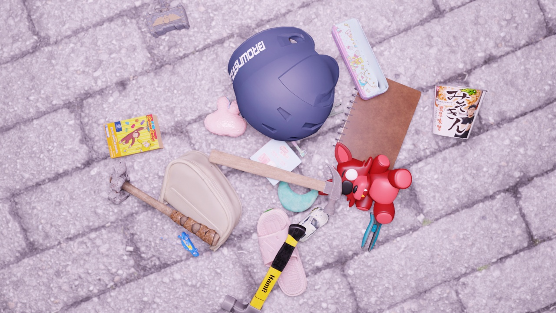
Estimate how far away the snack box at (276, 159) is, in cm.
101.4
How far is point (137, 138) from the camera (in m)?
1.011
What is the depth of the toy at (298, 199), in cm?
103.8
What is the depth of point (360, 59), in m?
0.998
